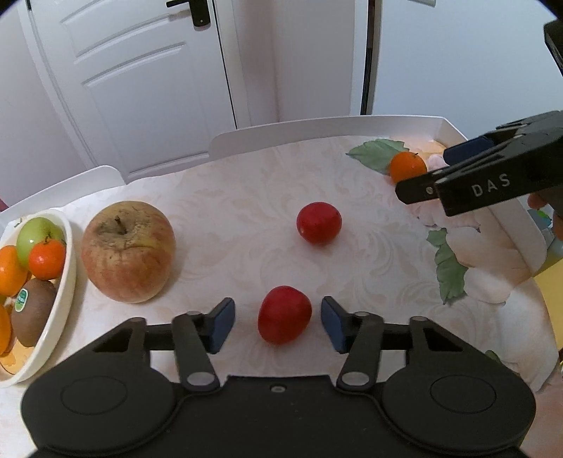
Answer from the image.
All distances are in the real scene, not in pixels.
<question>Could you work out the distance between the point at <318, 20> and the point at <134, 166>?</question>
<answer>1176 millimeters</answer>
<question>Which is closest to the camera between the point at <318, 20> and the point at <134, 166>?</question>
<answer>the point at <318, 20></answer>
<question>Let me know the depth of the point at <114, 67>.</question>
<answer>731 millimeters</answer>
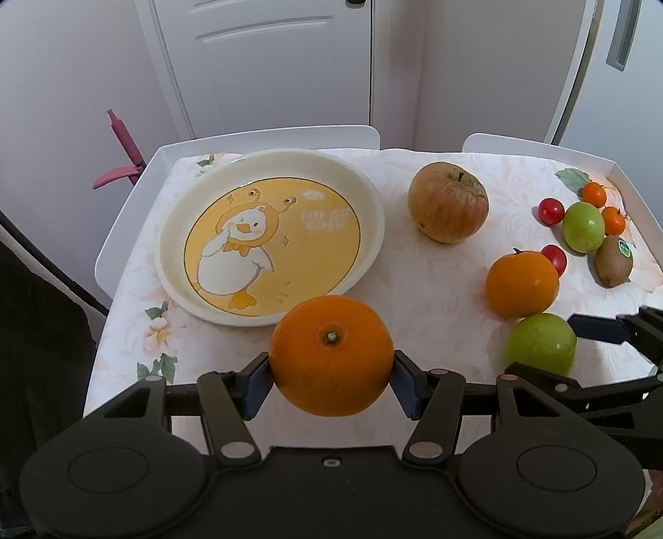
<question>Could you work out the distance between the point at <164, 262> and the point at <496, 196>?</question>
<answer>343 millimeters</answer>
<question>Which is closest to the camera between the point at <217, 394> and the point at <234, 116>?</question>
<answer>the point at <217, 394></answer>
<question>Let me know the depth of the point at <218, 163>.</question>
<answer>353 millimeters</answer>
